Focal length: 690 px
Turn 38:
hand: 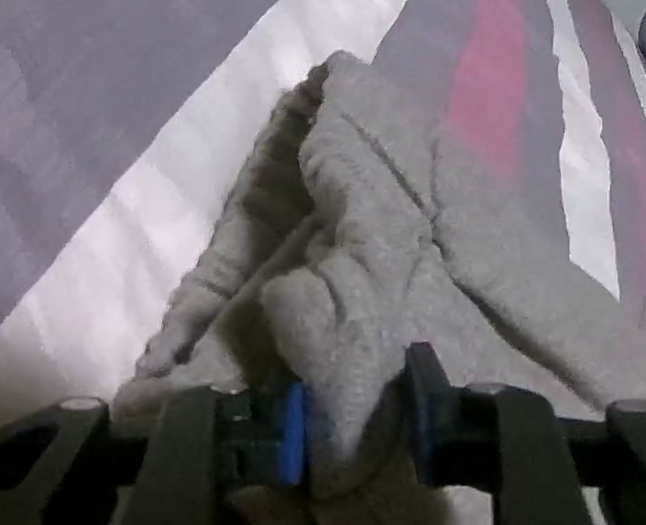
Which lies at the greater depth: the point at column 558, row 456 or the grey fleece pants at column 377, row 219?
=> The grey fleece pants at column 377, row 219.
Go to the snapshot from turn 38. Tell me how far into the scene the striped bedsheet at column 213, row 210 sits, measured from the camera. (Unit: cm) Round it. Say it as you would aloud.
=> Eighteen centimetres.
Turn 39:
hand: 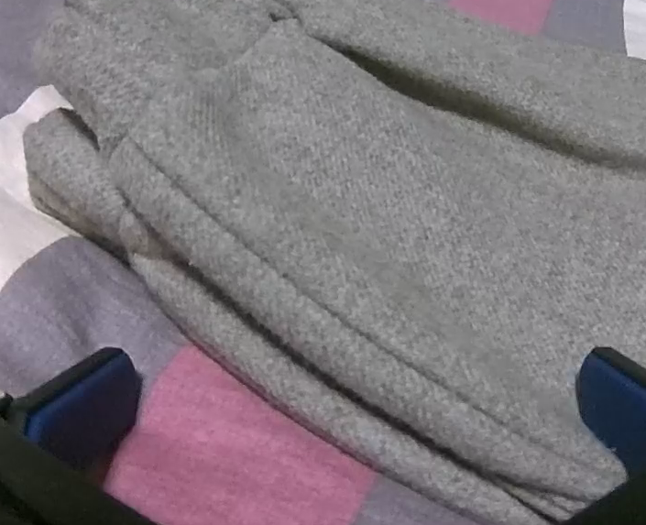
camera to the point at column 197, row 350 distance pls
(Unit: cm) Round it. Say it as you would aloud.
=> Fifteen centimetres.
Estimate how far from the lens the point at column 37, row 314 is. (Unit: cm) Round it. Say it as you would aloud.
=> Fifteen centimetres.
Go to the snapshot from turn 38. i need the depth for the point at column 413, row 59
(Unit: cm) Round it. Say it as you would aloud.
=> Thirty-two centimetres.
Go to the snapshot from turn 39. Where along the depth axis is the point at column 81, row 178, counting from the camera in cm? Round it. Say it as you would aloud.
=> Sixteen centimetres.
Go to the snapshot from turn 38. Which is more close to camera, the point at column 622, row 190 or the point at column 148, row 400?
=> The point at column 148, row 400.
